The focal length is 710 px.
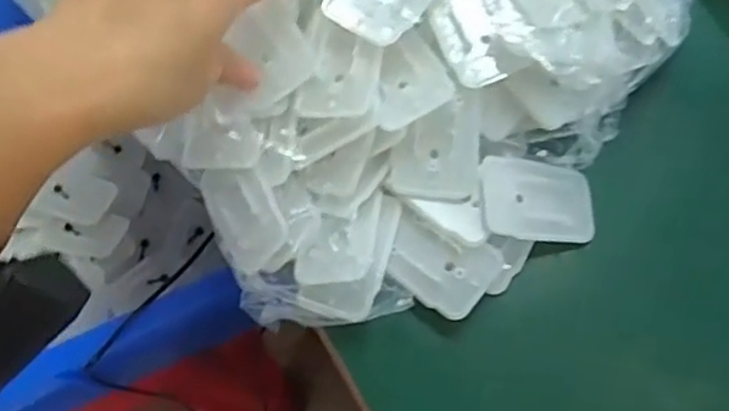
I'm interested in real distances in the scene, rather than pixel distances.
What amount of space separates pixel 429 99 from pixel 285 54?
0.255ft

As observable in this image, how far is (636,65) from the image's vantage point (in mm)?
380

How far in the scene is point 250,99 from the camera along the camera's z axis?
0.37 metres

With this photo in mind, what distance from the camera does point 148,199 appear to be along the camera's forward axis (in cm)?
59.4

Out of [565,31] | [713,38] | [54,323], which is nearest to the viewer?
[54,323]

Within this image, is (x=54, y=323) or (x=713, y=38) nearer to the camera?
(x=54, y=323)

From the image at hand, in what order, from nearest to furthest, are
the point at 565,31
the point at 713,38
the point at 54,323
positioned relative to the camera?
1. the point at 54,323
2. the point at 565,31
3. the point at 713,38

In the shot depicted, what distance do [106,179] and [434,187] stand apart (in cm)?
32.1

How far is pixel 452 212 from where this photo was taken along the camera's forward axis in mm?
372

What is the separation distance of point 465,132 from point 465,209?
4.0cm

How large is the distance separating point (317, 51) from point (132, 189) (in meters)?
0.27

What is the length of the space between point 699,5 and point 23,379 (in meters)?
0.50

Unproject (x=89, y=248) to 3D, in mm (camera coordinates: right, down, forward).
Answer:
(-214, 35, 559)

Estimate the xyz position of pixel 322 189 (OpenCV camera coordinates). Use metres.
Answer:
(-0.022, -0.008, 0.374)

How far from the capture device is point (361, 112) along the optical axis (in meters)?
0.36

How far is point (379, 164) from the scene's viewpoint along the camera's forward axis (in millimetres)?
374

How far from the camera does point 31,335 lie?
289mm

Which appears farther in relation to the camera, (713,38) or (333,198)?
(713,38)

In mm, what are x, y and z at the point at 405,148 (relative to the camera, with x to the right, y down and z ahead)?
(22, -29, 372)

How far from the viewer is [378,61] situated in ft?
1.19

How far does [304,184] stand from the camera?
1.233 ft

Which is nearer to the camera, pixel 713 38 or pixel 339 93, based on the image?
pixel 339 93

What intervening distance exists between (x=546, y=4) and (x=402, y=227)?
13.1cm
